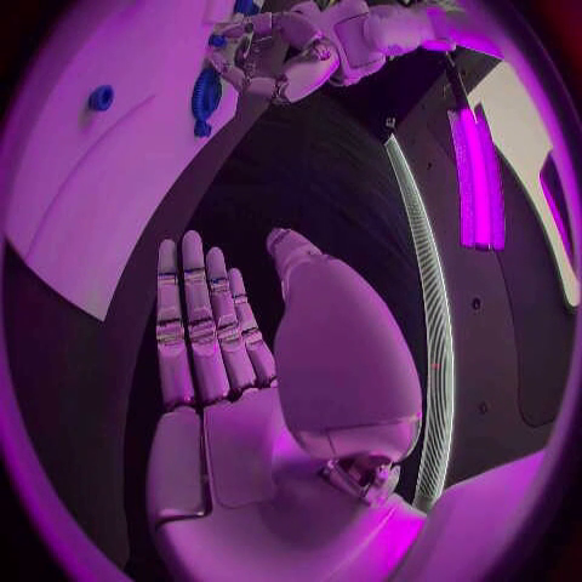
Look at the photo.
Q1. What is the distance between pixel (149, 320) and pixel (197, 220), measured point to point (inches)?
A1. 7.7

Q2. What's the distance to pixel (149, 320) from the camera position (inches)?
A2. 9.1

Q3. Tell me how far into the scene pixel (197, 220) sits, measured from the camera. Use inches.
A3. 12.5

